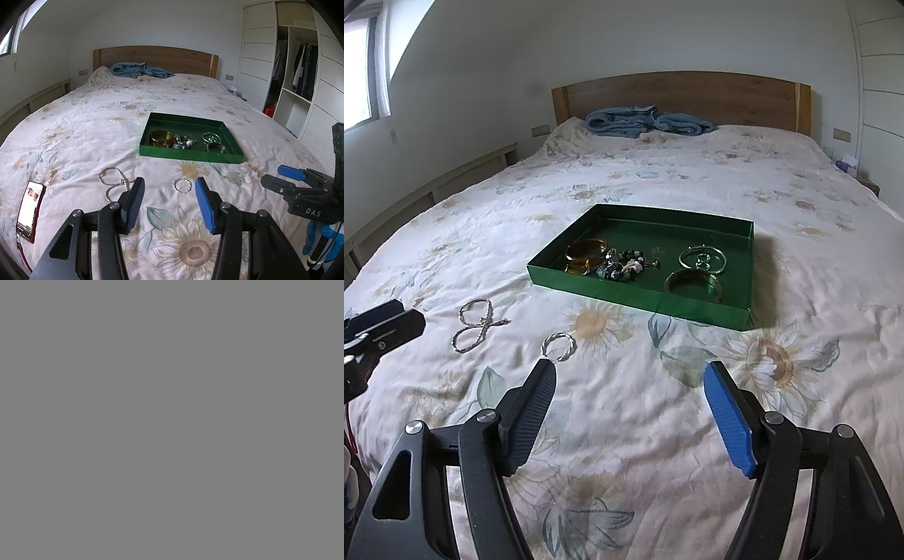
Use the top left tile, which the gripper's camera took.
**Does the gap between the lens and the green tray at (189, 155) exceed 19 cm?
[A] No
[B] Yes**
[B] Yes

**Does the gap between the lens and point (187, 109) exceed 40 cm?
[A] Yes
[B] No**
[A] Yes

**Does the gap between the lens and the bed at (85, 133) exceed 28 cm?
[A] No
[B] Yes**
[B] Yes

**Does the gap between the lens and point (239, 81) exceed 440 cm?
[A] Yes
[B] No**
[B] No

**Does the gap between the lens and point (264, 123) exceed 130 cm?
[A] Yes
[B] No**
[B] No

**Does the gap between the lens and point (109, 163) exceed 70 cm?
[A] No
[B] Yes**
[A] No

